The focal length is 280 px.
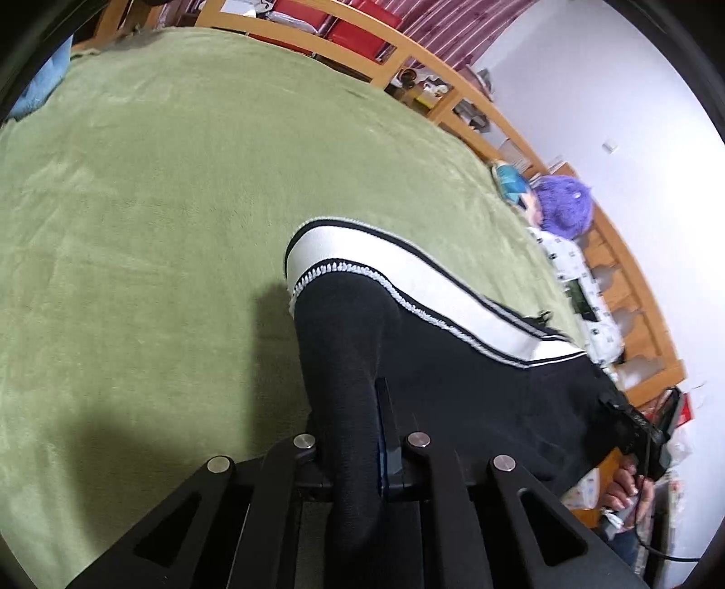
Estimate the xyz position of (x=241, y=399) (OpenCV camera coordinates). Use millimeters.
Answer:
(-66, 48, 143)

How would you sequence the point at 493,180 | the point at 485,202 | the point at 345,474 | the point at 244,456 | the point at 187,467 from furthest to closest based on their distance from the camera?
1. the point at 493,180
2. the point at 485,202
3. the point at 244,456
4. the point at 187,467
5. the point at 345,474

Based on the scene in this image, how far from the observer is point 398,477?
0.217 ft

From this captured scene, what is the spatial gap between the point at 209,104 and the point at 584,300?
1.223m

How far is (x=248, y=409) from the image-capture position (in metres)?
0.143

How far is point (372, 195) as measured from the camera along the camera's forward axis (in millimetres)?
339

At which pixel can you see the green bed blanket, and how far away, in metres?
(181, 204), 0.179 metres

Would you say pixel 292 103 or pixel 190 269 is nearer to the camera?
pixel 190 269

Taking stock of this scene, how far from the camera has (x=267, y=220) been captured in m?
0.221

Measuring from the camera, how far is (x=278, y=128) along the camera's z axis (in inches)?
12.17

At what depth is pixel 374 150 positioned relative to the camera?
1.416 ft

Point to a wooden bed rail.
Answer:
[453, 82]

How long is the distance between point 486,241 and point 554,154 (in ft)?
4.728

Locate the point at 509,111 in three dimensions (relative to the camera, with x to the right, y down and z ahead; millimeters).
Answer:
(1146, -1540, 1451)

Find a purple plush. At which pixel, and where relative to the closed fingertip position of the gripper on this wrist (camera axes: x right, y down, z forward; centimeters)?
(564, 206), offset (99.5, -55.8, 86.6)

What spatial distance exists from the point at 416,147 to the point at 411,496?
0.713 m

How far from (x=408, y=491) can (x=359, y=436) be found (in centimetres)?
2.2

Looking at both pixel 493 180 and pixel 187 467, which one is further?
pixel 493 180

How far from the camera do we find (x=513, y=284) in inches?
19.23

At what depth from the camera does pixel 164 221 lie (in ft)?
0.536
